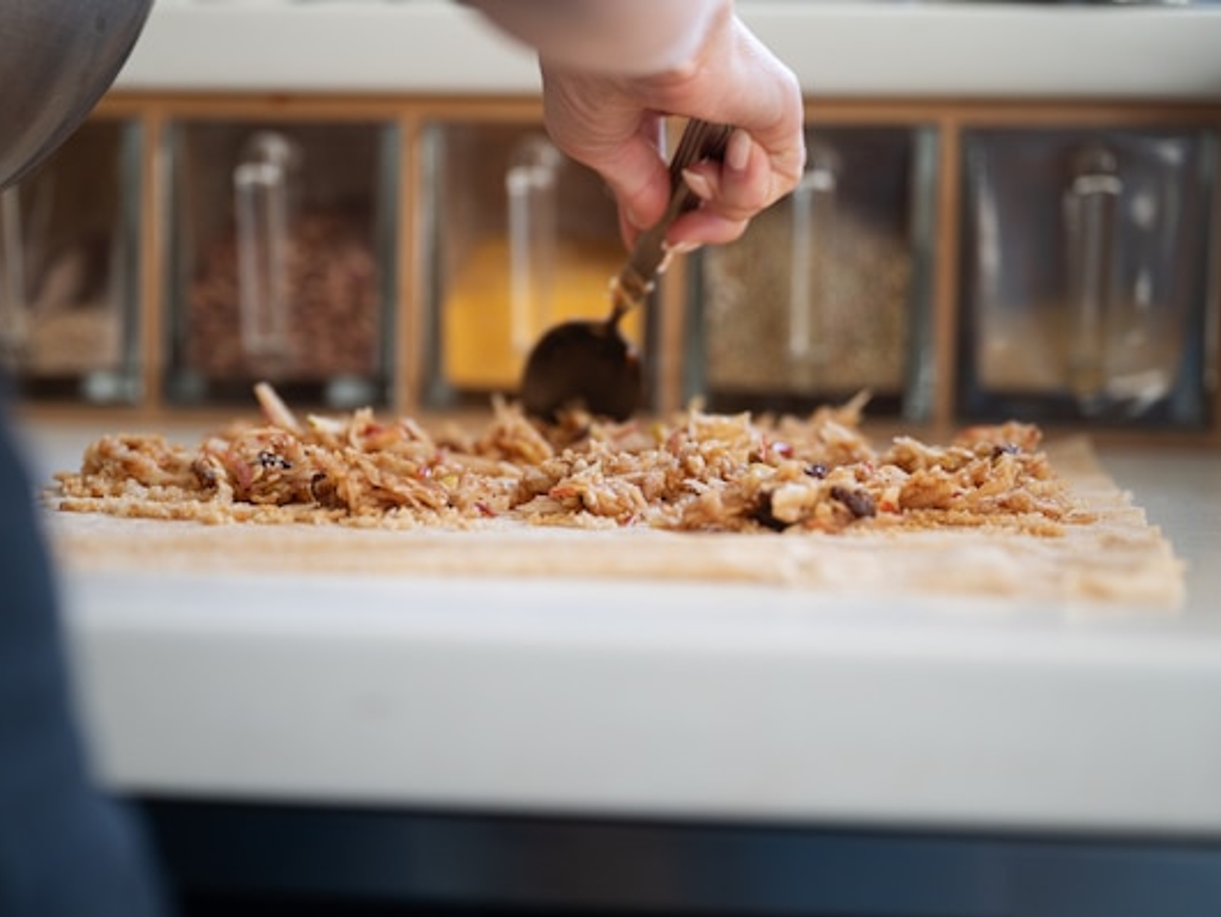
- the glass jar at (1088, 275) distance from viewpoint: 136 centimetres
- the kitchen tool at (600, 342) depth from viewpoint: 114 centimetres
- the wooden shelf frame observed depth: 137 centimetres
- the glass storage jar with nuts at (282, 261) z distance from camera: 141 centimetres
- the spot at (498, 104) depth value: 139 centimetres
- d(the glass jar at (1088, 275), the kitchen tool at (600, 342)): 33 centimetres
- distance between the spot at (1079, 376) and the spot at (498, 104): 31 centimetres
